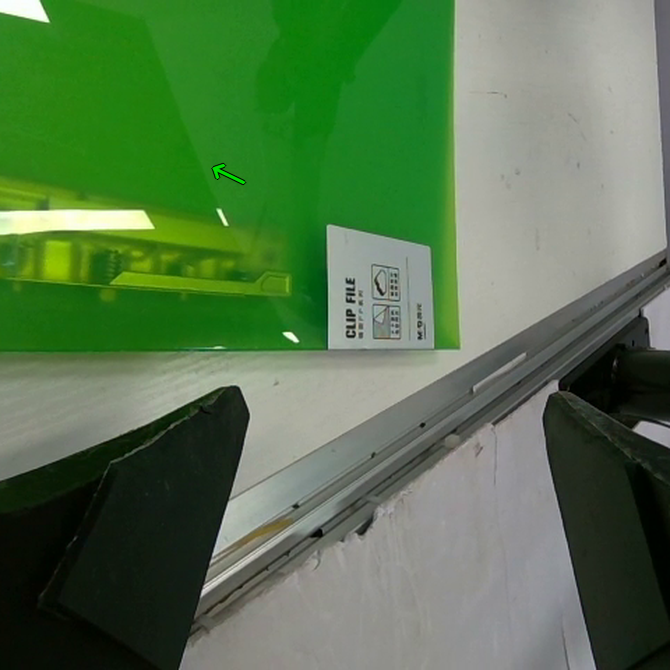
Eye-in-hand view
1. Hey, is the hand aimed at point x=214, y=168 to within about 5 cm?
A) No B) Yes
A
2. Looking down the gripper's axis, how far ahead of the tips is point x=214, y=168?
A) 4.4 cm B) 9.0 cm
B
